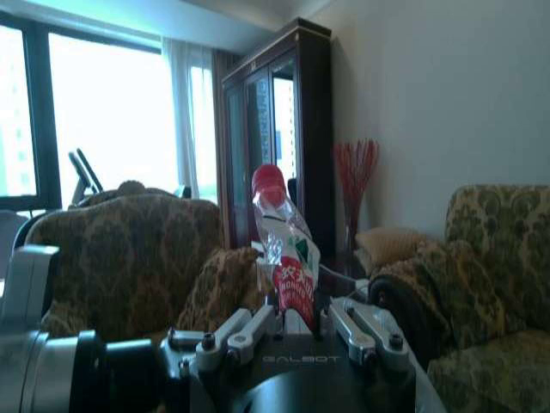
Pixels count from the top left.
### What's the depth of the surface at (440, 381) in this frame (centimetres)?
112.6 cm

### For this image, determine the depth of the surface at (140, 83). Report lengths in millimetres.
3422 mm

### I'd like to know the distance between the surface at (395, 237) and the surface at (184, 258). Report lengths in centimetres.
140.0 cm

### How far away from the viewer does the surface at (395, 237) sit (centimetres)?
192.0 cm

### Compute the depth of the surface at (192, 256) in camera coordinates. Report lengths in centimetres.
171.0 cm

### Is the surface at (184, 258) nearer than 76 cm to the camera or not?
nope

